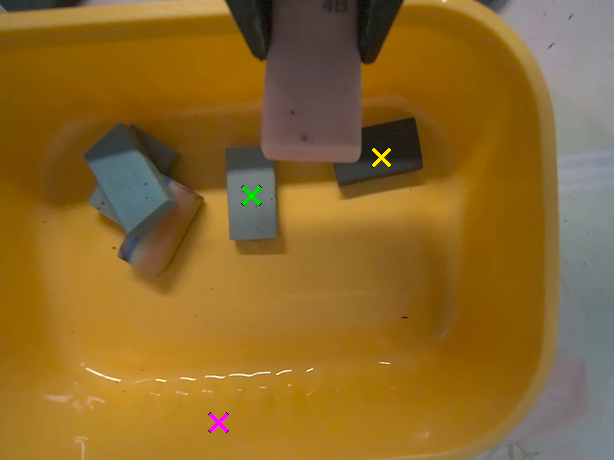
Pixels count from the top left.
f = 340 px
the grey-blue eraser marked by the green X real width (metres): 0.024
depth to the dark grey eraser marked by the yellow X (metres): 0.175
